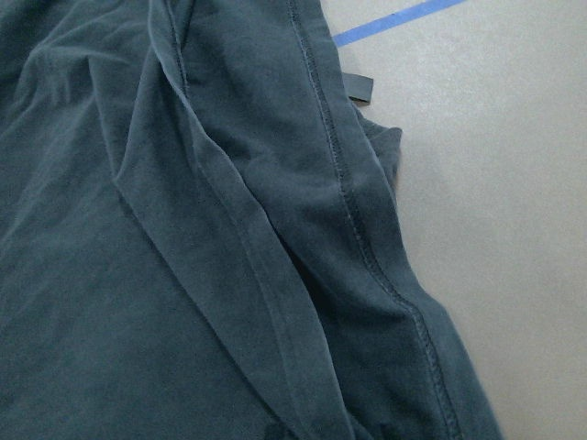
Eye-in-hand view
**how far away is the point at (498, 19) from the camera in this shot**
239 mm

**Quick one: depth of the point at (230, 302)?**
210 mm

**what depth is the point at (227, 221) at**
229 mm

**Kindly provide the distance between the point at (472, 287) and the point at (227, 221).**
126 mm

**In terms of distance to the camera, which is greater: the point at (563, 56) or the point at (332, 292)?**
the point at (563, 56)

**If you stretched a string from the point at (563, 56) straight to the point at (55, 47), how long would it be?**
341 mm

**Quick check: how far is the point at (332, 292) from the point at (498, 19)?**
182 mm

